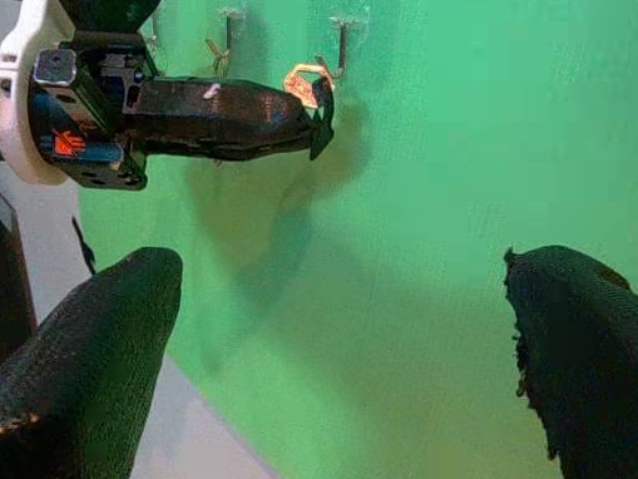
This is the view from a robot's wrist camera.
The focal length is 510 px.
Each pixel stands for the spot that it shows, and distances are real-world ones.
The straight-line distance between the point at [100, 168] and the point at [129, 339] is 16.3 cm.
Along the camera's viewing axis, the point at [88, 54] is 20.1 cm out.
The point at [293, 290] has a depth from the camera of 31.0 cm.
Between the point at [100, 168] and the point at [129, 339], the one that comes first in depth is the point at [129, 339].
Of the point at [429, 275] and the point at [552, 59], the camera is farther from the point at [429, 275].
From the viewpoint of this photo, the point at [262, 11] is 26.4 cm away.
Taking depth into account, the point at [88, 54] and the point at [429, 275] are 17.7 cm apart.
As the crow flies, the point at [293, 290] to the point at [262, 11] is 16.1 cm.
